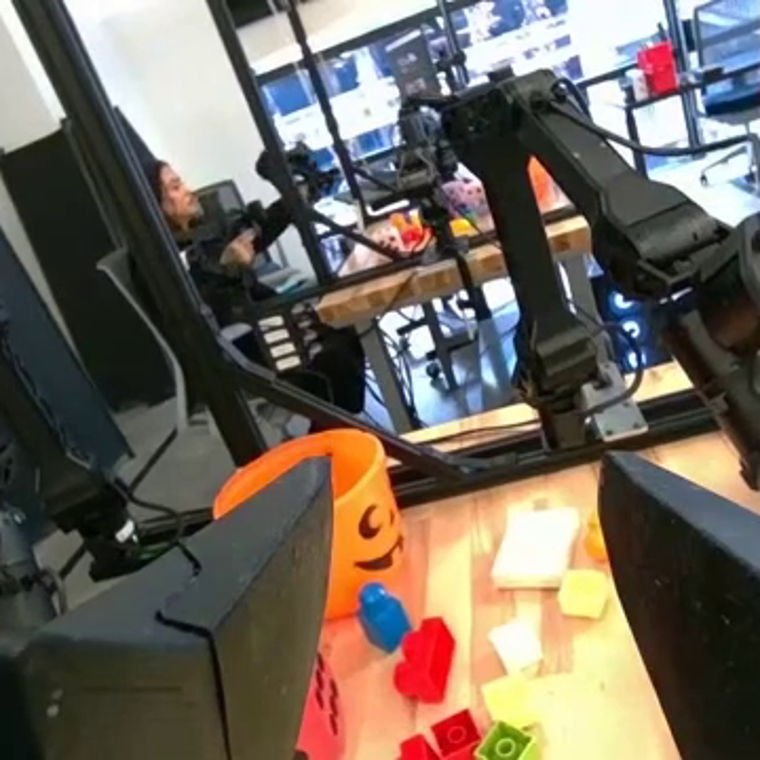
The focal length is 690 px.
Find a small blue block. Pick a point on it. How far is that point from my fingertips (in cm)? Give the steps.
Where the fingertips would meet: pixel (479, 493), depth ≈ 10.9 cm
Small blue block: pixel (383, 615), depth ≈ 59.7 cm
Forward = object depth - fingertip depth = 59.7 - 10.9 = 48.8 cm
Right of the fingertips ≈ -3.6 cm
Down from the fingertips ≈ 18.9 cm
Total distance = √(forward² + right² + down²) = √(48.8² + (-3.6)² + 18.9²) = 52.5 cm
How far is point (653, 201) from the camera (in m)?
0.481
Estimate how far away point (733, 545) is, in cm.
7.4
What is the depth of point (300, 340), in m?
1.959
